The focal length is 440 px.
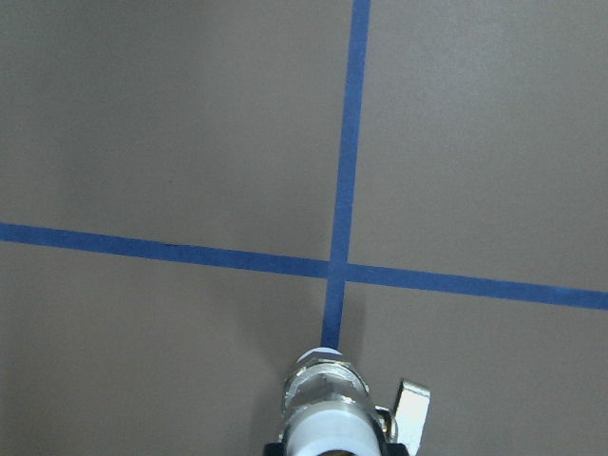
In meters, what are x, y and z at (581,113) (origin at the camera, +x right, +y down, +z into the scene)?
(0.159, -0.066, 0.251)

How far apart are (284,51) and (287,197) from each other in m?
0.084

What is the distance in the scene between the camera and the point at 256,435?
0.790 feet

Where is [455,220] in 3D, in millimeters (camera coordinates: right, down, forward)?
(85, -5, 247)

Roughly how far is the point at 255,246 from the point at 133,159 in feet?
0.277

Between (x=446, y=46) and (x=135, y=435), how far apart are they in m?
0.279

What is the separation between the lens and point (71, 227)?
24.6 centimetres

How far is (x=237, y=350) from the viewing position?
243 millimetres

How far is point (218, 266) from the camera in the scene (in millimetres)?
245

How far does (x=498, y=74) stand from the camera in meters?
0.252

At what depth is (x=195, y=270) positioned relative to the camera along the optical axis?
0.245m

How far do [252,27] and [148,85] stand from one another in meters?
0.068

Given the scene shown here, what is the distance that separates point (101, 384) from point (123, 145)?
0.436ft

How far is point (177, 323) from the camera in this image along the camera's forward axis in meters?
0.244

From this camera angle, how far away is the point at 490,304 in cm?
24.5

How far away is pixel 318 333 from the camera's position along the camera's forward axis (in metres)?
0.244

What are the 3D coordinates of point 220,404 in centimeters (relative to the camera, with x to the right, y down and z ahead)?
(-4.5, 9.6, 24.2)

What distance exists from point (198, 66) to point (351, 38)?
89 mm
